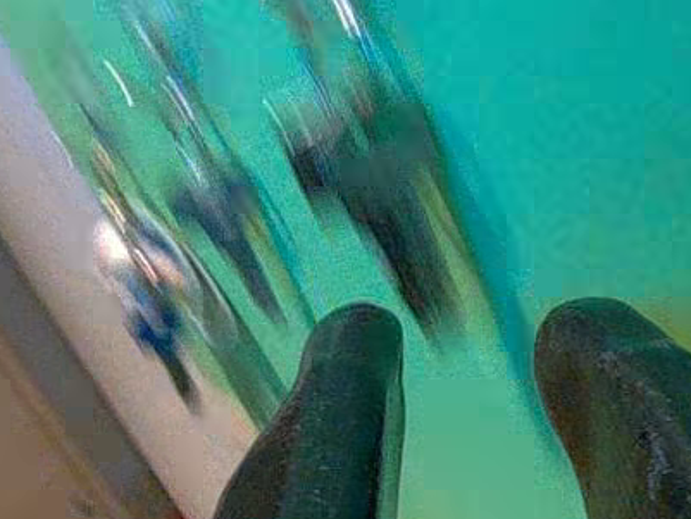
Question: Can you measure the point at (517, 337) to the point at (536, 195)?
(A) 7.0 cm (B) 3.4 cm (C) 4.9 cm (D) 10.0 cm
Answer: B

Question: Okay, the point at (398, 49) versus the point at (583, 390): which one's closer to the camera?
(A) the point at (583, 390) (B) the point at (398, 49)
Answer: A

Question: What's the range from the camera to the point at (505, 87)?
(A) 7.2 cm (B) 10.7 cm
Answer: B

